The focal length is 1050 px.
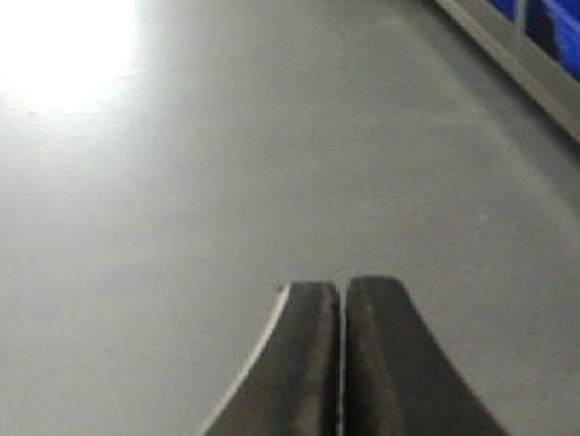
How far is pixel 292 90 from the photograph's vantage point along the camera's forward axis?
2.126 metres

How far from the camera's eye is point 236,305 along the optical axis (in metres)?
1.575

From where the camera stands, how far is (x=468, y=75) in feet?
6.996

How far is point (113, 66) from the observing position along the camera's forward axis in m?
2.259

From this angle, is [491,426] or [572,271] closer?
[491,426]

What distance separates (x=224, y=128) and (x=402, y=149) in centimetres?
35.0

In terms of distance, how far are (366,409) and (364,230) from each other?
162.1 centimetres

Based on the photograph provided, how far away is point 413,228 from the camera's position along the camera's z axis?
67.33 inches

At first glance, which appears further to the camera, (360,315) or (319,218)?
(319,218)

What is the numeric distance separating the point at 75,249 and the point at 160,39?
0.784 m

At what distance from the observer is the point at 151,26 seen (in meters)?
2.412

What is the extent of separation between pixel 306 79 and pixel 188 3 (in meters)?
0.514

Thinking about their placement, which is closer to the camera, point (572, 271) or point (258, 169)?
point (572, 271)

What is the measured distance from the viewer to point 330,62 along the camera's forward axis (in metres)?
2.214

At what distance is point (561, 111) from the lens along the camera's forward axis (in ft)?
5.858

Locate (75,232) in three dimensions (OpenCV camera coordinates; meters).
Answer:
(-0.352, 0.022, 1.757)

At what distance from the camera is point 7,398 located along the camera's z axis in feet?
4.739

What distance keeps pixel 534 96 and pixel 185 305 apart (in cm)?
74.6

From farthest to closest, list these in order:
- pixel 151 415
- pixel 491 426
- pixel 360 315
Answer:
1. pixel 151 415
2. pixel 360 315
3. pixel 491 426

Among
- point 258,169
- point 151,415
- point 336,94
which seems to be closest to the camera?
point 151,415

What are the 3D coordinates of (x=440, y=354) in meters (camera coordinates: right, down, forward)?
(0.014, 0.012, 0.097)

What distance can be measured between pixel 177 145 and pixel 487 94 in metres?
0.620

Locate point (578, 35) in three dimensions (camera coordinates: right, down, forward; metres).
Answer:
(0.468, -0.295, 1.668)
